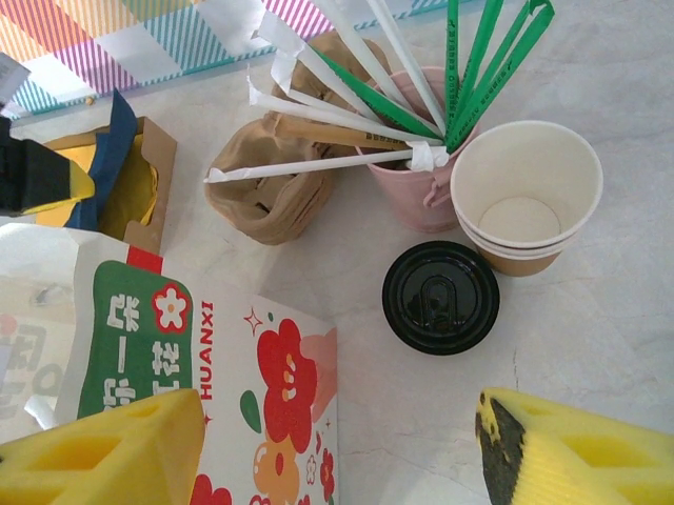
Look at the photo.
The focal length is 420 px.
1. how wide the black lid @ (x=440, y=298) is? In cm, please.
Around 9.0 centimeters
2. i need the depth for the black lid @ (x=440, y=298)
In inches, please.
Around 13.4 inches
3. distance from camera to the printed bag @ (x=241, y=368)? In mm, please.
Around 238 millimeters
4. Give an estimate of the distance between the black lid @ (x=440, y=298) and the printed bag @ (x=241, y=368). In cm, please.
Around 17.7 centimeters
